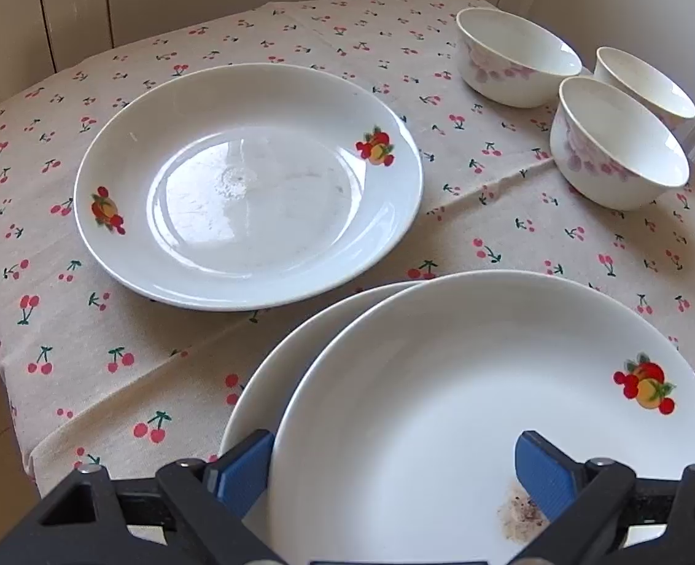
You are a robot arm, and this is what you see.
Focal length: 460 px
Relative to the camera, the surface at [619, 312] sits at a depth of 16 centimetres.
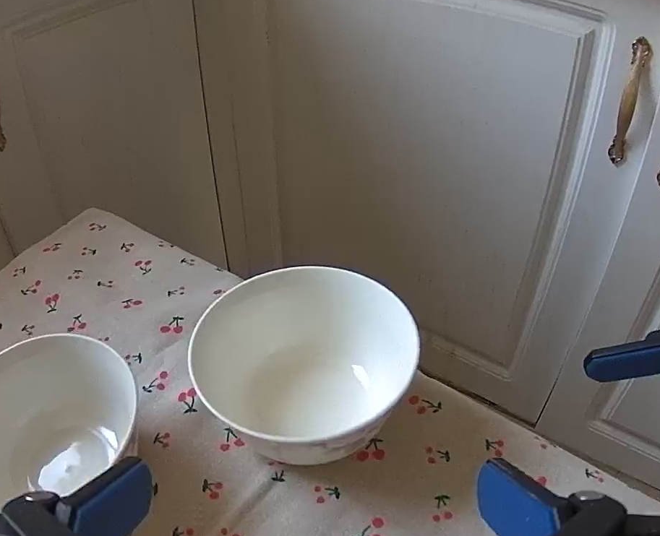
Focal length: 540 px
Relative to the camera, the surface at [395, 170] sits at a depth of 71 centimetres.
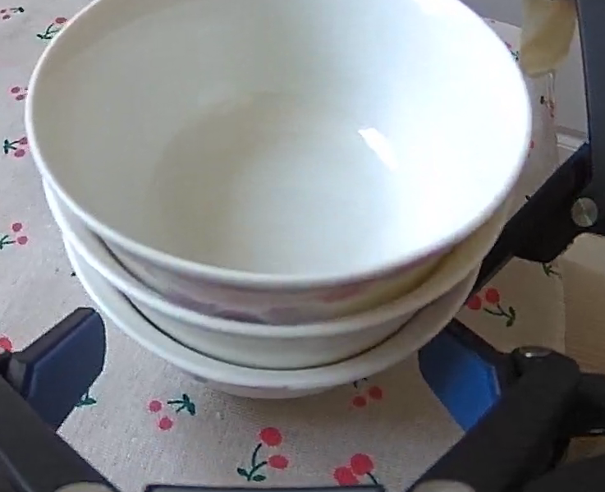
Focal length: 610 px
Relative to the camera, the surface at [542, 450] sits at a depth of 8 centimetres.
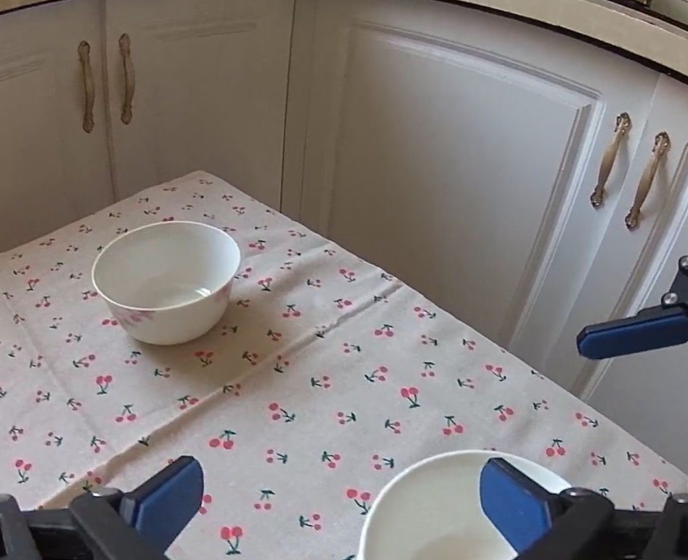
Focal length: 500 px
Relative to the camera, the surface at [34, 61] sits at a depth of 54 centimetres.
